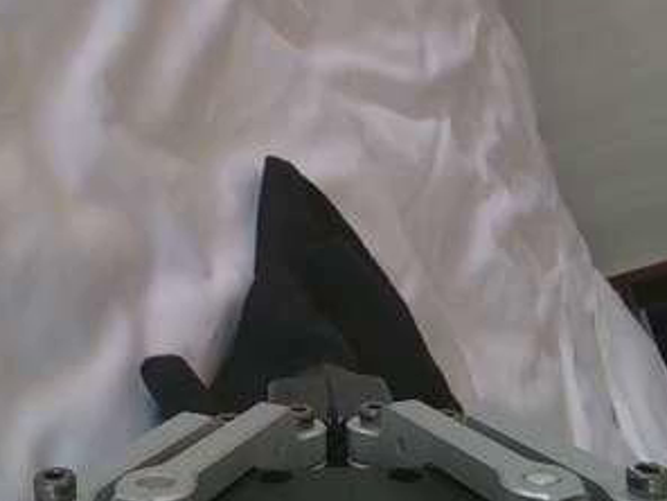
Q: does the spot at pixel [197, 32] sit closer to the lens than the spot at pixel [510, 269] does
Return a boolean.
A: true
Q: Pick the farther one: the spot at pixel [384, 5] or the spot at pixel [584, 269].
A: spot at pixel [584, 269]
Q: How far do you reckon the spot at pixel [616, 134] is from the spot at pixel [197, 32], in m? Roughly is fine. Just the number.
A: 3.46
